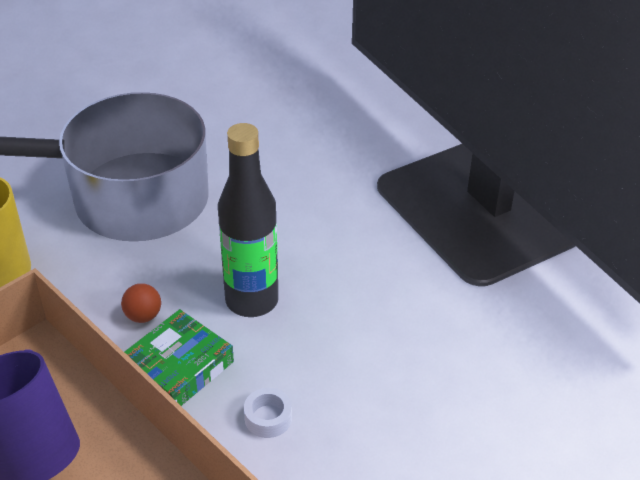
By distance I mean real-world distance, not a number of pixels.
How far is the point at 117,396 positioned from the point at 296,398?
0.595 ft

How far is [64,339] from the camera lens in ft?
3.59

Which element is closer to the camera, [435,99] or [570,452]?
[570,452]

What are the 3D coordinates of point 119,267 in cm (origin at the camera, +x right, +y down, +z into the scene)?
(-23.0, 3.2, 117.7)

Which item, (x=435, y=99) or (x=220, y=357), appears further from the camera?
(x=435, y=99)

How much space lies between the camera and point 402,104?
55.55 inches

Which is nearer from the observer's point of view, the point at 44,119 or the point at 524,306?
the point at 524,306

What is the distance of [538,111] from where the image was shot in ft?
3.49

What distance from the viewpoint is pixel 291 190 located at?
4.192 ft

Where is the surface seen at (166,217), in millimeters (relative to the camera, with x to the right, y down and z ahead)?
(-179, -26, 1196)

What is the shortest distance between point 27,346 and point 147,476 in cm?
21.7

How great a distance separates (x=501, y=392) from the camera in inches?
41.34

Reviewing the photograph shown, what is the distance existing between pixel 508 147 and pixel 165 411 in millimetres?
473

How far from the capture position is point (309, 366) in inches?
42.25

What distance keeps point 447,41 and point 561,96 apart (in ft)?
0.63

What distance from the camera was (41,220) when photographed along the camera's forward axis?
48.58 inches

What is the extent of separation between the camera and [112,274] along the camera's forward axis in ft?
3.83
